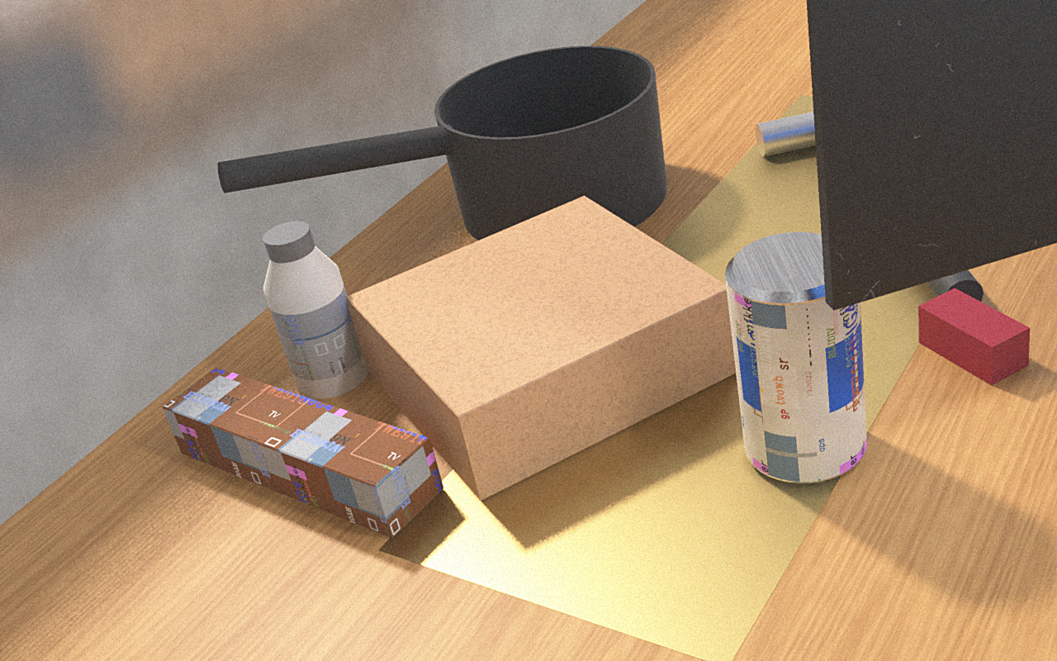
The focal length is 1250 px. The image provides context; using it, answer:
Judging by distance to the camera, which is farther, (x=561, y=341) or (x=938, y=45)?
(x=561, y=341)

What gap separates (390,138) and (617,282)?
0.239 metres

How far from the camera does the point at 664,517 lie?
66.8cm

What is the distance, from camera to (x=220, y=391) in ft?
2.563

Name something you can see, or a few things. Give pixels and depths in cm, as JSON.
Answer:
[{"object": "pot", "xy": [522, 165], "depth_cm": 89.3}, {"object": "box", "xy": [306, 449], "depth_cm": 71.2}]

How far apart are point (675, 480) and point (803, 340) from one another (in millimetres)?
122

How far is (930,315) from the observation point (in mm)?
735

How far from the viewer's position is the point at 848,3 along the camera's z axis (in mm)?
505

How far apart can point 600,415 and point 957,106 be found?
27.4 centimetres

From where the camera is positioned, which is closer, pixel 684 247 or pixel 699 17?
pixel 684 247

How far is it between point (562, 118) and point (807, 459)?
477mm

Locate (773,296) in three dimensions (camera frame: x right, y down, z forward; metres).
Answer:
(0.119, -0.017, 0.607)

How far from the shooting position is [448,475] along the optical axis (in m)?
0.731

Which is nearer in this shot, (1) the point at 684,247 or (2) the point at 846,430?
(2) the point at 846,430

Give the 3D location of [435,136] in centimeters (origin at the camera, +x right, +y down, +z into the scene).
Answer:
(-6.8, -14.2, 91.7)

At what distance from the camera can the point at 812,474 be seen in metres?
0.660

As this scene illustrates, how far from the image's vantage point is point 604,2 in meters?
1.637

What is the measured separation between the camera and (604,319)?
72.8 cm
